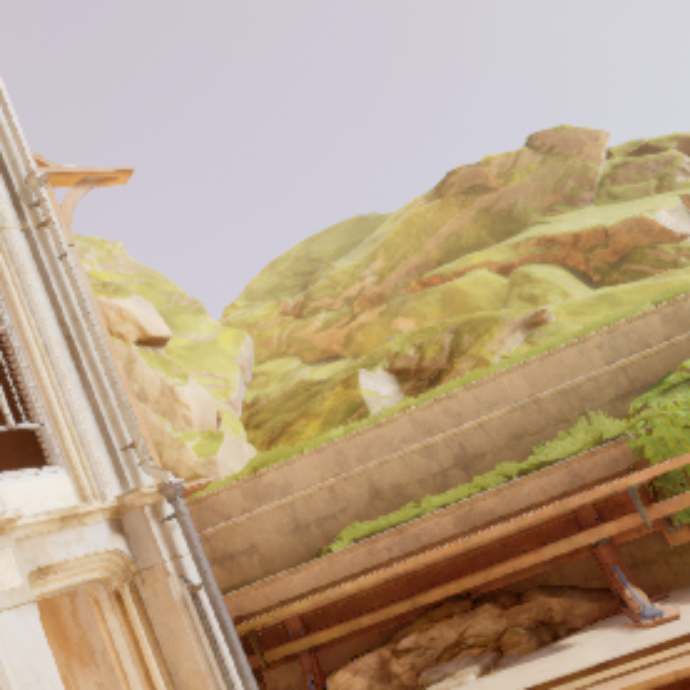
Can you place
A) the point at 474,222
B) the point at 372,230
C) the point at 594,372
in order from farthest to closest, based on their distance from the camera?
the point at 372,230 → the point at 474,222 → the point at 594,372

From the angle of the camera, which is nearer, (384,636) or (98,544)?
(98,544)

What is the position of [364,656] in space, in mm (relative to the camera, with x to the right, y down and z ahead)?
(265, 4006, 10034)

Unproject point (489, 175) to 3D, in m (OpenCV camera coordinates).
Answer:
(3.90, -4.69, 25.70)

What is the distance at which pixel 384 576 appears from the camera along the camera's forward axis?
32.7 ft

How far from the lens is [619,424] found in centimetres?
1150

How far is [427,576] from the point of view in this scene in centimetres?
1082

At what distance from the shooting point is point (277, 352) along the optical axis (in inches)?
955

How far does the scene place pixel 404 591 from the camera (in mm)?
10823

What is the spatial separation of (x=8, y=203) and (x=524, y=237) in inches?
572

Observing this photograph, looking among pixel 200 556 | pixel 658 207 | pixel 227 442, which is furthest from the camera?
pixel 658 207

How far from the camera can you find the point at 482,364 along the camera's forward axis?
1630 cm

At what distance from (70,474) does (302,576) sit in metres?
3.75

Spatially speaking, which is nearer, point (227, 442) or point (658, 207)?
point (227, 442)

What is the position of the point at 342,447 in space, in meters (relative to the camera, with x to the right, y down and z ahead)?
(-0.07, 1.58, 12.24)

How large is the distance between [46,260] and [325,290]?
15.5 m

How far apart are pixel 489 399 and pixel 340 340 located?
1129 cm

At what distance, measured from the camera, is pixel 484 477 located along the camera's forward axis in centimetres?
1219

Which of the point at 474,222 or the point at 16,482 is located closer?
the point at 16,482

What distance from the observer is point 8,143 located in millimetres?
10788

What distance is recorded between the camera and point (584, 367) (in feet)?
41.5

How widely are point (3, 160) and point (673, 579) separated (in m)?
10.1

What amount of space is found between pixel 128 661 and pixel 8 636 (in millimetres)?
2344
